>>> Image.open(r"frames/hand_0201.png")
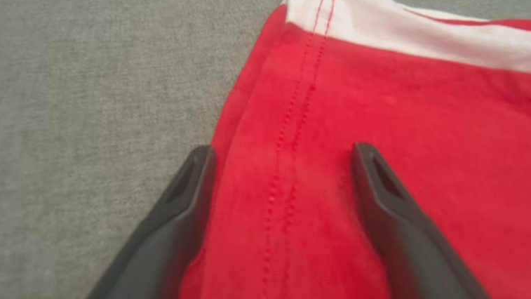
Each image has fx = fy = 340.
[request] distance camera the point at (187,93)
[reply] The camera is separated from the point at (187,93) by 11.4 centimeters.
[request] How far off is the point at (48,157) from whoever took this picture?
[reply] From the viewpoint of this photo, the point at (48,157) is 9.9 centimeters away.
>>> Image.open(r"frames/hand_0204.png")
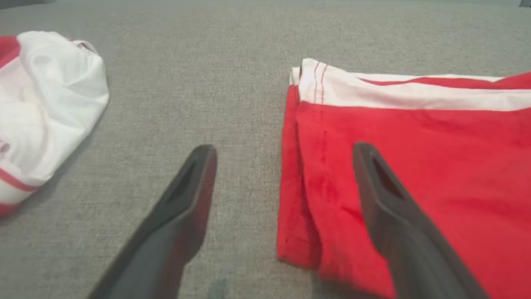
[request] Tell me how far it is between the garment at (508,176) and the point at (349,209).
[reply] The distance from the garment at (508,176) to the point at (349,209) is 9.4 centimeters.
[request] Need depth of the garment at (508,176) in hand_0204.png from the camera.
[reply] The camera is separated from the garment at (508,176) in hand_0204.png by 17.7 centimeters.
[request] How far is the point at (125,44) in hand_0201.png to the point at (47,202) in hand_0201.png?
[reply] The real-world distance between the point at (125,44) in hand_0201.png and the point at (47,202) in hand_0201.png is approximately 6.2 centimeters.
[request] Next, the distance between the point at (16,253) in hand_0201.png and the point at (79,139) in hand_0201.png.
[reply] A straight line from the point at (16,253) in hand_0201.png to the point at (79,139) in hand_0201.png would be 3.3 centimeters long.
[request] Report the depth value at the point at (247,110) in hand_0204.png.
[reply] From the lens, the point at (247,110) in hand_0204.png is about 22.9 centimeters away.
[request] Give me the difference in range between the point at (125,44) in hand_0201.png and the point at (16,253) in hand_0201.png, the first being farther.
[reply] The extra depth of the point at (125,44) in hand_0201.png over the point at (16,253) in hand_0201.png is 4.0 centimeters.
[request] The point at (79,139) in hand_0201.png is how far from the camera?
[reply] The image puts the point at (79,139) in hand_0201.png at a depth of 10.3 centimeters.
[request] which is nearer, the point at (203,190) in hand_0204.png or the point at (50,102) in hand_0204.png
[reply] Between the point at (50,102) in hand_0204.png and the point at (203,190) in hand_0204.png, the nearer to the camera turns out to be the point at (203,190) in hand_0204.png.
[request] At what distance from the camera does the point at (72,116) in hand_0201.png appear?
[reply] The point at (72,116) in hand_0201.png appears at a camera distance of 10.7 centimeters.
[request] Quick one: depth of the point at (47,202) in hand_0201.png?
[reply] The camera sees the point at (47,202) in hand_0201.png at a depth of 9.2 centimeters.
